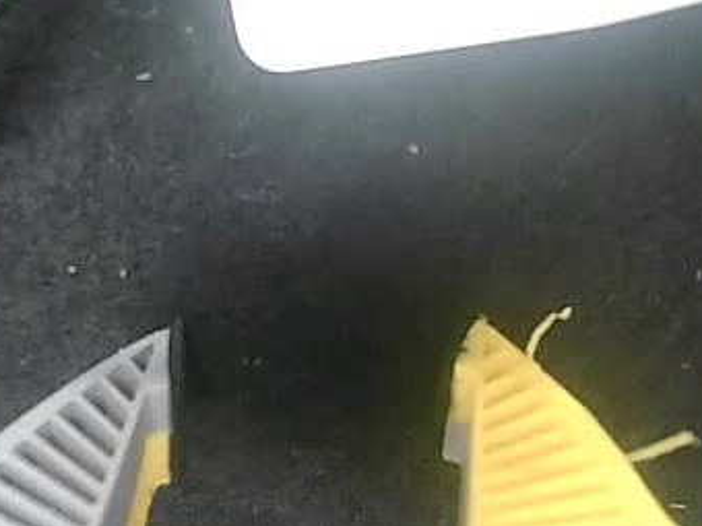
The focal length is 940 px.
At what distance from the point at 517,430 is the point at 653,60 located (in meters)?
0.045

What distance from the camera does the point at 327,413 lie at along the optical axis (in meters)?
0.127

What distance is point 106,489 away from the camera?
9.4 cm

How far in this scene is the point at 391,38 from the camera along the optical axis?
8.4cm

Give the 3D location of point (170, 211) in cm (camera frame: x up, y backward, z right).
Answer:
(0.6, -11.2, -2.2)

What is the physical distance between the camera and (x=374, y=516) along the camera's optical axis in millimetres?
135

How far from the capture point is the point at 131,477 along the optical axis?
3.94 inches

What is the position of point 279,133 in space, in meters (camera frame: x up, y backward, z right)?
(0.015, -0.109, -0.008)

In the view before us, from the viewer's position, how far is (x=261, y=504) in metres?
0.132

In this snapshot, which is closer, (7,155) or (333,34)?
(333,34)

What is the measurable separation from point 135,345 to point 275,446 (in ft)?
0.085

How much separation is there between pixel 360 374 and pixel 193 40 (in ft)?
0.160

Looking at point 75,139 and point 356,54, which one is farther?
point 75,139

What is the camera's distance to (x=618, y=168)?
116 millimetres

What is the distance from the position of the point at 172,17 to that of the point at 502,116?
40 mm

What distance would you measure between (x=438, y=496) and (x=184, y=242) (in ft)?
0.170

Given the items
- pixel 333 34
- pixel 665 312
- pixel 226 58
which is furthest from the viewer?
pixel 665 312

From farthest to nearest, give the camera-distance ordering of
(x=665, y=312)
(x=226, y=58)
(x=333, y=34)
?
(x=665, y=312)
(x=226, y=58)
(x=333, y=34)

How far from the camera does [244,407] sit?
4.93 inches

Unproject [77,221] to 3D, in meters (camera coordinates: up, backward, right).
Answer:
(0.005, -0.112, -0.033)

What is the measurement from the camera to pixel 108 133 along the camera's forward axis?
107mm

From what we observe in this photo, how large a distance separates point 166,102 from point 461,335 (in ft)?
0.158

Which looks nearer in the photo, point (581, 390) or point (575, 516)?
point (575, 516)
